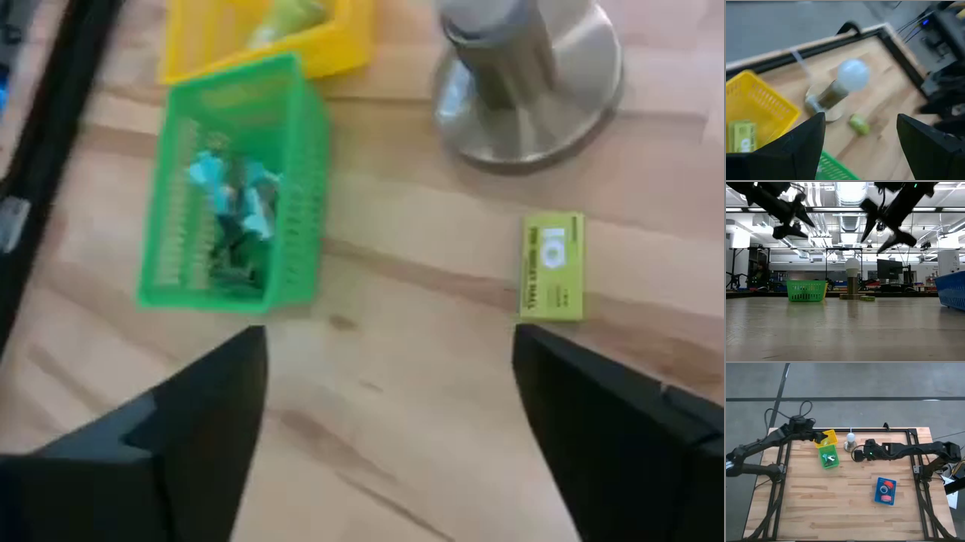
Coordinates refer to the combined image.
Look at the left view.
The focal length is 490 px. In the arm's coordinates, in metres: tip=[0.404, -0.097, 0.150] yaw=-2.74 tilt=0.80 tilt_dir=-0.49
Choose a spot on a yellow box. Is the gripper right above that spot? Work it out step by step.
Yellow box: at (550, 267)
Spot straight below the gripper: (552, 370)
Offset right in the image ≈ 0.006 m
Offset up in the image ≈ 0.047 m
Image right, in the arm's axes = (cos(yaw), sin(yaw)) = (cos(-2.74), sin(-2.74)) = (-0.920, -0.391)
Image up, in the arm's axes = (-sin(yaw), cos(yaw)) = (0.391, -0.920)
Move = offset right * image right + offset up * image up = 0.006 * (-0.920, -0.391) + 0.047 * (0.391, -0.920) = (0.013, -0.046) m
Goal = tip + move = (0.404, -0.097) + (0.013, -0.046) = (0.417, -0.143) m
Length of the move = sqrt(0.013^2 + (-0.046)^2) = 0.048 m
Lined up (within 0.02 m)? 0.048 >= 0.02, so no
